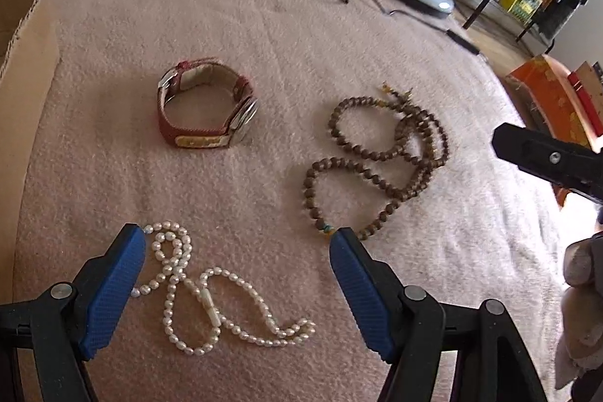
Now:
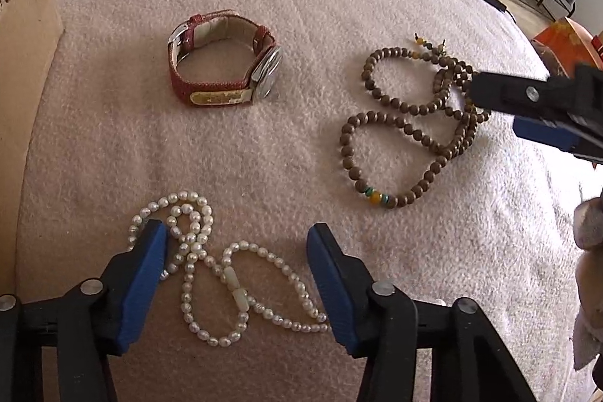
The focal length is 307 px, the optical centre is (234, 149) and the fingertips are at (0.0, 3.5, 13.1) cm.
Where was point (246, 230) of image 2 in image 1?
[219, 258]
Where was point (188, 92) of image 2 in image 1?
[174, 135]
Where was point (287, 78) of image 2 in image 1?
[261, 124]
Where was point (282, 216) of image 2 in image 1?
[250, 247]
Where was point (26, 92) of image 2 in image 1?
[27, 120]
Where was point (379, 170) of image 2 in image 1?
[337, 210]
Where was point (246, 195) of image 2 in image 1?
[220, 228]
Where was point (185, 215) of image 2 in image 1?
[169, 242]
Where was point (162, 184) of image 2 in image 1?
[147, 214]
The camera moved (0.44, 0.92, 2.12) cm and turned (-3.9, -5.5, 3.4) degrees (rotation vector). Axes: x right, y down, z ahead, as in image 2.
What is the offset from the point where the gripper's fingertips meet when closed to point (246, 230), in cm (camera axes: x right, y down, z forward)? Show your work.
Match in image 1: (219, 258)
Lens distortion: small
Without the rotation = (219, 258) rotated by (3.9, 5.5, -3.4) degrees = (254, 235)
Parallax in x = 254 − 246 = 8 px, too small to triangulate
Depth ≈ 12.4 cm
Right of the camera = (x − centre x) × depth / focal length = (246 − 234) × 12.4 / 307 = 0.5 cm
Down from the camera = (y − centre y) × depth / focal length = (230 − 149) × 12.4 / 307 = 3.3 cm
From the fingertips = (right, down, depth) − fingertips = (0.5, 3.3, 12.4) − (0.0, 3.5, 13.1) = (0.5, -0.2, -0.7) cm
Between the fingers? yes
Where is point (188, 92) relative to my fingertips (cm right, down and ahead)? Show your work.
Match in image 1: (174, 135)
Lens distortion: small
Without the rotation = (174, 135) rotated by (3.9, 5.5, -3.4) degrees = (203, 117)
Parallax in y = 117 − 92 = 25 px
Pixels from centre = 117 − 149 = -32 px
Depth = (focal length × move down − pixels from centre × move ahead) / parallax = (307 × 0.92 − (-32) × 2.12) / 25 = (282.44 − (-67.84)) / 25 = 350.28 / 25 = 14.0 cm
Right of the camera = (x − centre x) × depth / focal length = (188 − 234) × 14.0 / 307 = -2.1 cm
Down from the camera = (y − centre y) × depth / focal length = (92 − 149) × 14.0 / 307 = -2.6 cm
From the fingertips = (right, down, depth) − fingertips = (-2.1, -2.6, 14.0) − (0.0, 3.5, 13.1) = (-2.1, -6.1, 0.9) cm
Between the fingers? no
